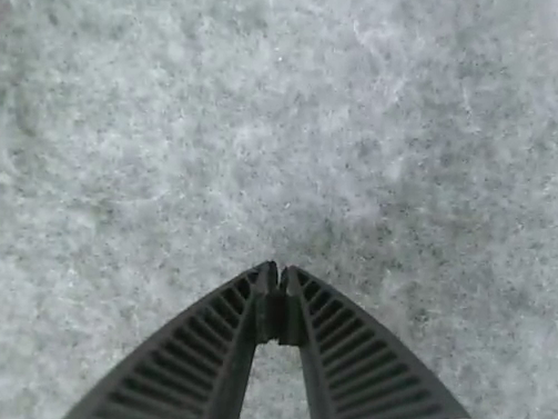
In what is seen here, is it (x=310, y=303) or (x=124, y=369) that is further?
(x=310, y=303)

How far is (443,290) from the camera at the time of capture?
0.16 m

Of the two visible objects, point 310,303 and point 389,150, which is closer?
point 310,303

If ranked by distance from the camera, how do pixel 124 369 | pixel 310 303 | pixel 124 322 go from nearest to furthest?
pixel 124 369 → pixel 310 303 → pixel 124 322

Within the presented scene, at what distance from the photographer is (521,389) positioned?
0.16 metres

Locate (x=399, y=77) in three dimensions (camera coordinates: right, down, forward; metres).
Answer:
(0.040, -0.044, 0.164)

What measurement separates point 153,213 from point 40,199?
0.03 metres

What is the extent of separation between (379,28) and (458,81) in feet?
0.10

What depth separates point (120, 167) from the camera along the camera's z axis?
6.15 inches

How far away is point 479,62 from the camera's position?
0.545 feet

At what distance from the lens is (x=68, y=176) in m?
0.15

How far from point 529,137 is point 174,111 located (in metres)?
0.12

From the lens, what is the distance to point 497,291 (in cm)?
16.3

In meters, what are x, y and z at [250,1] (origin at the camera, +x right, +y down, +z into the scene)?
(-0.009, -0.067, 0.162)

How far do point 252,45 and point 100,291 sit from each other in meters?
0.09

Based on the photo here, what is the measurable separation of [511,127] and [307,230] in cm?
7.7

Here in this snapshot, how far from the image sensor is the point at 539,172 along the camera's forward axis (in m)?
0.17

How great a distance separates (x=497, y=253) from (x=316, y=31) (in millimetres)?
94

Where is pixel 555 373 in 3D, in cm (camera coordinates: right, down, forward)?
(9.0, 5.3, 16.3)

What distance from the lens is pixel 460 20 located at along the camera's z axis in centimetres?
16.6

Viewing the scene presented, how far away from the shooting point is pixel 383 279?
0.525 feet

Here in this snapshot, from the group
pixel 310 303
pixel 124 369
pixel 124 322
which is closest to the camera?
pixel 124 369

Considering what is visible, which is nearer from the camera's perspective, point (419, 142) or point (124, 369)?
point (124, 369)
